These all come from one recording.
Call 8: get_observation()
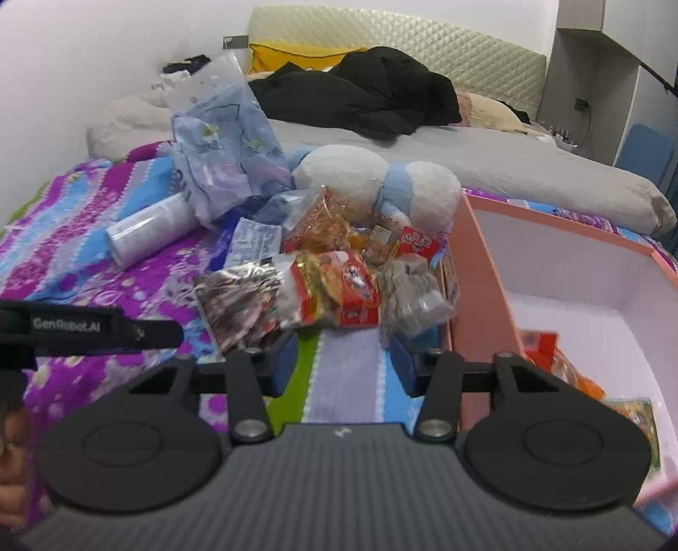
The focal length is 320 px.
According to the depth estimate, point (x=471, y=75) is 150.6 centimeters from the camera.
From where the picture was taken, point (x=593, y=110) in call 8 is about 139.9 centimeters away.
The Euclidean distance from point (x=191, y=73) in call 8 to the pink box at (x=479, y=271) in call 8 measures 191.9 centimeters.
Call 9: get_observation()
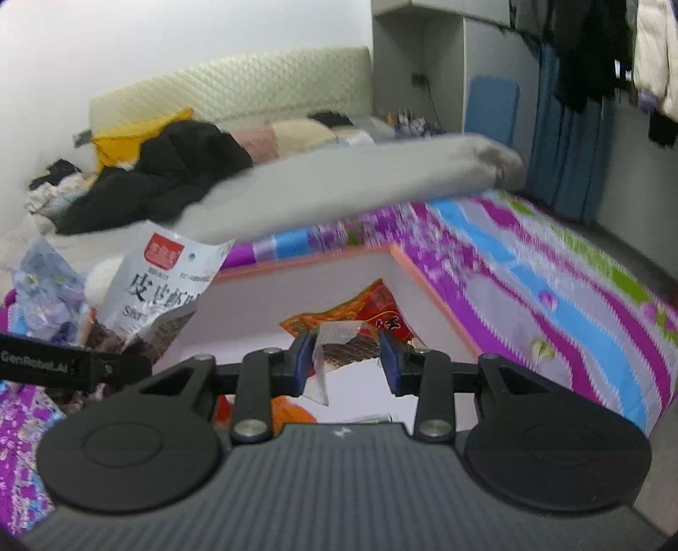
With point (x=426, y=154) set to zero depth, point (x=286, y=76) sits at 76.2 centimeters.
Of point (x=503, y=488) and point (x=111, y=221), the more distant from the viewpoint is point (x=111, y=221).
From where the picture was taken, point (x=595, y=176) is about 156.3 centimeters away.
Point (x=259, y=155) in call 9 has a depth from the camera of 107.2 centimeters.
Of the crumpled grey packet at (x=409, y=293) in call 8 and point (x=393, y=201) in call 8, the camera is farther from point (x=393, y=201) in call 8.
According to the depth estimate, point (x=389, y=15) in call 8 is 137.3 centimeters from the camera.
